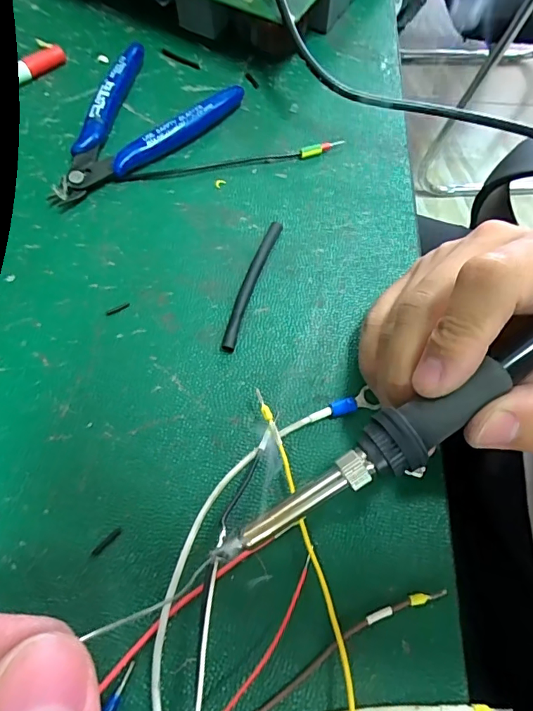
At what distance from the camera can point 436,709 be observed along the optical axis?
16.2cm

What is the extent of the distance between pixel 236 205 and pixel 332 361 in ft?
0.333

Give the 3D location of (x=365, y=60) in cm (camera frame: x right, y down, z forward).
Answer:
(6.4, -19.2, 30.5)

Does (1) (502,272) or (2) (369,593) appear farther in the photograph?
(2) (369,593)

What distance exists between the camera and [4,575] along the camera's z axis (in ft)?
0.574

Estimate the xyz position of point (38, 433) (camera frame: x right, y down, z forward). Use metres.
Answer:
(-0.096, 0.033, 0.197)

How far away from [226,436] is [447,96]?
5.865 feet

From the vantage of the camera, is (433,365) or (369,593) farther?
(369,593)

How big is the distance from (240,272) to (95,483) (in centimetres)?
11.7

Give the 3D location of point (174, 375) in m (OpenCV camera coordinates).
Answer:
(-0.041, 0.009, 0.211)

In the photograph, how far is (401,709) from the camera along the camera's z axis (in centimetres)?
16.2

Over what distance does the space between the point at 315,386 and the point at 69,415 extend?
0.355ft

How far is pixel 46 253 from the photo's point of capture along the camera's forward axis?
0.234 metres

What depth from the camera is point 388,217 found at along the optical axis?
253 mm

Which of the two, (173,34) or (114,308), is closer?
(114,308)

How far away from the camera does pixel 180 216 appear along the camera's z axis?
24.7cm

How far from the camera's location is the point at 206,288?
0.755 feet

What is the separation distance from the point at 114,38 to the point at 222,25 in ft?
0.245

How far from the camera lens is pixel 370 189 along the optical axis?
26.0cm

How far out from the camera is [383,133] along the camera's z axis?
0.902ft

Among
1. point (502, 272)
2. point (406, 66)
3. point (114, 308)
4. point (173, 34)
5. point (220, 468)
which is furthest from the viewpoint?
point (406, 66)

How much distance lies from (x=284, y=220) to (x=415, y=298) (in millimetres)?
104

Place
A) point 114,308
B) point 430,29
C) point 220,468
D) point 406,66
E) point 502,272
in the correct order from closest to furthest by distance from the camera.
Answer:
point 502,272 → point 220,468 → point 114,308 → point 406,66 → point 430,29
